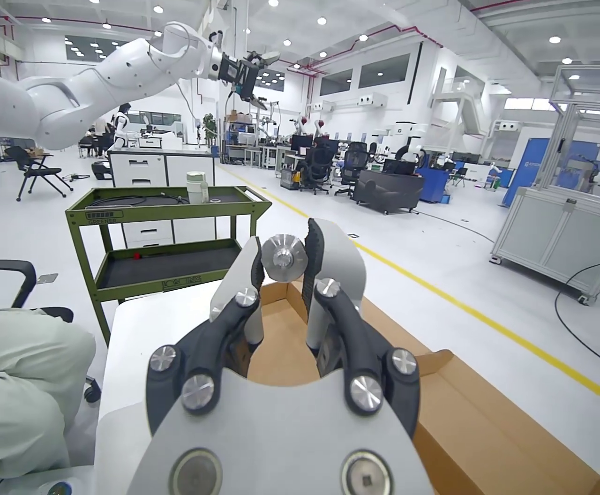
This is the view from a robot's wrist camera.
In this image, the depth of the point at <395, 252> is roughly 2.39 meters.
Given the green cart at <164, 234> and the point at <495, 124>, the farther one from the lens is the point at <495, 124>.
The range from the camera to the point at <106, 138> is 4.55 meters.
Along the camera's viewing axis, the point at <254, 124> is 6.38 meters out.
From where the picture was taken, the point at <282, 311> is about 0.61 meters away.
